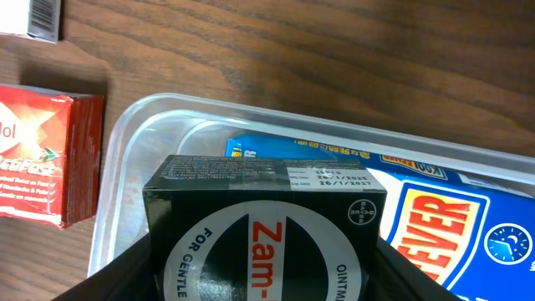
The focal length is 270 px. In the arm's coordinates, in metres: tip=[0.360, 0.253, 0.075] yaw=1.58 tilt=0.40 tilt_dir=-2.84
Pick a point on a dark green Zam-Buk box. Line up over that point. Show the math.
Dark green Zam-Buk box: pixel (263, 226)
Where the gripper would land: (264, 248)
Gap right in the picture ≈ 0.003 m
Gap up in the picture ≈ 0.016 m
Picture right, in the arm's axes = (cos(yaw), sin(yaw)) = (cos(1.58), sin(1.58)) = (-0.009, 1.000)
Picture up, in the arm's axes = (-sin(yaw), cos(yaw)) = (-1.000, -0.009)
Move = gap right × picture right + gap up × picture up = 0.003 × (-0.009, 1.000) + 0.016 × (-1.000, -0.009) = (-0.016, 0.003) m
Target = tip + move = (0.360, 0.253) + (-0.016, 0.003) = (0.344, 0.256) m
Length of the move = √((-0.016)² + 0.003²) = 0.016 m
Already lined up (within 0.02 m)? 0.016 < 0.02, so yes
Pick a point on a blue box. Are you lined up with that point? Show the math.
Blue box: pixel (456, 212)
Where the gripper would land: (264, 248)
Gap right in the picture ≈ 0.090 m
Gap up in the picture ≈ 0.002 m
Picture right, in the arm's axes = (cos(yaw), sin(yaw)) = (cos(1.58), sin(1.58)) = (-0.009, 1.000)
Picture up, in the arm's axes = (-sin(yaw), cos(yaw)) = (-1.000, -0.009)
Move = gap right × picture right + gap up × picture up = 0.090 × (-0.009, 1.000) + 0.002 × (-1.000, -0.009) = (-0.003, 0.090) m
Target = tip + move = (0.360, 0.253) + (-0.003, 0.090) = (0.357, 0.343) m
Length of the move = √((-0.003)² + 0.090²) = 0.090 m
Lined up (within 0.02 m)? 0.090 ≥ 0.02, so no
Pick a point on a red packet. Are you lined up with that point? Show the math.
Red packet: pixel (42, 159)
Where the gripper would land: (264, 248)
Gap right in the picture ≈ -0.141 m
Gap up in the picture ≈ 0.025 m
Picture right, in the arm's axes = (cos(yaw), sin(yaw)) = (cos(1.58), sin(1.58)) = (-0.009, 1.000)
Picture up, in the arm's axes = (-sin(yaw), cos(yaw)) = (-1.000, -0.009)
Move = gap right × picture right + gap up × picture up = -0.141 × (-0.009, 1.000) + 0.025 × (-1.000, -0.009) = (-0.024, -0.141) m
Target = tip + move = (0.360, 0.253) + (-0.024, -0.141) = (0.336, 0.112) m
Length of the move = √((-0.024)² + (-0.141)²) = 0.143 m
Lined up (within 0.02 m)? 0.143 ≥ 0.02, so no
